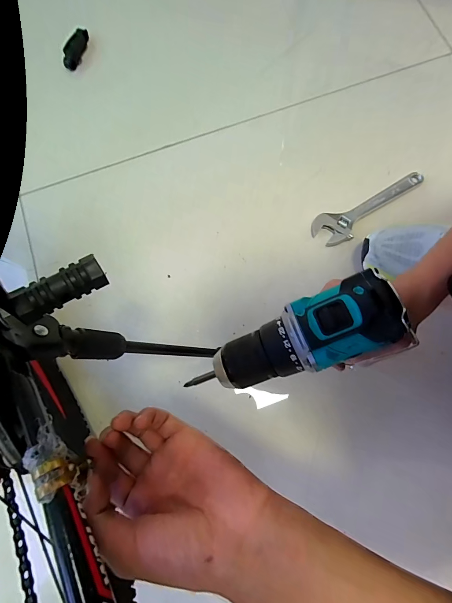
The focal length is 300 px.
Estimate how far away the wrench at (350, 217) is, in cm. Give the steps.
Edge pixels: (310, 232), (423, 182)
Actual span across the line of sight ≈ 19.1 cm
Span in pixels = √((423 - 310)² + (232 - 182)²) = 124 px
Depth = focal length · actual span / span in pixels = 300 · 19.1 / 124 = 46.2 cm
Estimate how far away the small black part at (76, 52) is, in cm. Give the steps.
Edge pixels: (85, 28), (67, 70)
Actual span across the line of sight ≈ 8.1 cm
Span in pixels = √((85 - 67)² + (70 - 28)²) = 46 px
Depth = focal length · actual span / span in pixels = 300 · 8.1 / 46 = 52.8 cm
